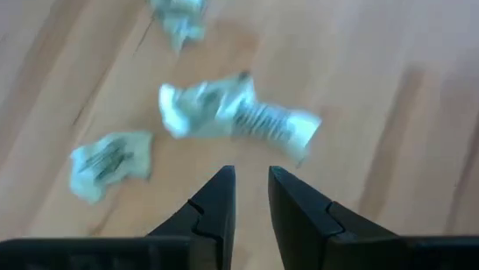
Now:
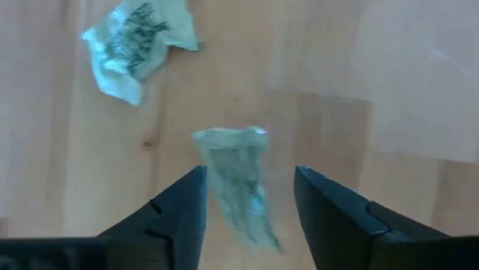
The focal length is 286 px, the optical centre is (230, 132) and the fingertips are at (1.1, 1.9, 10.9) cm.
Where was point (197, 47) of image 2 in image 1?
[148, 175]
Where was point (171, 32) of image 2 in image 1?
[133, 161]
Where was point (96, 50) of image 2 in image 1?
[79, 162]
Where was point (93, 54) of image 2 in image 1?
[76, 164]
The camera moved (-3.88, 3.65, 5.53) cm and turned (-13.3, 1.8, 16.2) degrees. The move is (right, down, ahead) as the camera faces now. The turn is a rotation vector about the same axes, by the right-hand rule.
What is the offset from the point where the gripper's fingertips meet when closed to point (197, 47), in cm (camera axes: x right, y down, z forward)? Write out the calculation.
Match in image 1: (148, 175)
Lens distortion: small
With the camera's turn undone = (148, 175) rotated by (13.3, -1.8, -16.2) degrees = (146, 131)
Shift in y = 131 − 47 = 84 px
Pixels from centre = 131 − 132 = -1 px
Depth = (focal length × move down − pixels from centre × move ahead) / shift = (286 × 3.65 − (-1) × 5.53) / 84 = (1043.9 − (-5.53)) / 84 = 1049.43 / 84 = 12.5 cm
Right of the camera = (x − centre x) × depth / focal length = (197 − 230) × 12.5 / 286 = -1.4 cm
Down from the camera = (y − centre y) × depth / focal length = (47 − 132) × 12.5 / 286 = -3.7 cm
From the fingertips = (right, down, depth) − fingertips = (-1.4, -3.7, 12.5) − (1.1, 1.9, 10.9) = (-2.5, -5.6, 1.6) cm
Between the fingers? no
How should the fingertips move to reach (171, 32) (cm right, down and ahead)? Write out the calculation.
Match in image 1: (133, 161)
Lens distortion: small
With the camera's turn undone = (133, 161) rotated by (13.3, -1.8, -16.2) degrees = (126, 123)
Shift in y = 123 − 32 = 91 px
Pixels from centre = 123 − 132 = -9 px
Depth = (focal length × move down − pixels from centre × move ahead) / shift = (286 × 3.65 − (-9) × 5.53) / 91 = (1043.9 − (-49.77)) / 91 = 1093.67 / 91 = 12.0 cm
Right of the camera = (x − centre x) × depth / focal length = (171 − 230) × 12.0 / 286 = -2.5 cm
Down from the camera = (y − centre y) × depth / focal length = (32 − 132) × 12.0 / 286 = -4.2 cm
From the fingertips = (right, down, depth) − fingertips = (-2.5, -4.2, 12.0) − (1.1, 1.9, 10.9) = (-3.6, -6.1, 1.1) cm
Between the fingers? no
